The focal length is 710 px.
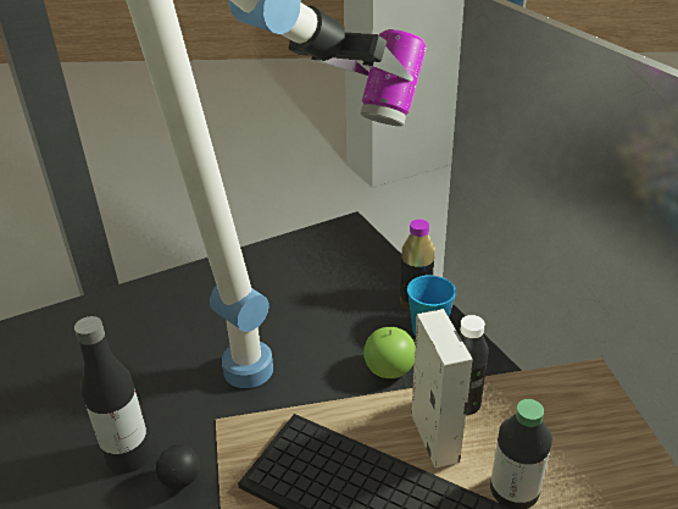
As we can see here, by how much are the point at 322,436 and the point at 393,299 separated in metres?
0.325

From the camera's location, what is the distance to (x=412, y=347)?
1.027m

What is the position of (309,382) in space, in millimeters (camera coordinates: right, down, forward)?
(-44, 189, 1048)

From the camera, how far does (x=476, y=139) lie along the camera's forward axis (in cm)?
139.1

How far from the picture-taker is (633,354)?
1169 millimetres

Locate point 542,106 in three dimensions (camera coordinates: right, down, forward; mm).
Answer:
(343, -249, 1194)

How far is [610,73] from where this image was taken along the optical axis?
1.041 metres

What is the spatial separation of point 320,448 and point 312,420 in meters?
0.063

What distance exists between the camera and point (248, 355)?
40.21 inches

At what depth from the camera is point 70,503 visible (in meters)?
0.892

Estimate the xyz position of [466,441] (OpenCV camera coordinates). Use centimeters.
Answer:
(17.2, 25.1, 95.0)

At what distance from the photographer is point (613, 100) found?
3.443ft

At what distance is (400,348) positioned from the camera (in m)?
1.011

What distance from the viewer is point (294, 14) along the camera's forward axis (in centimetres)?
81.5
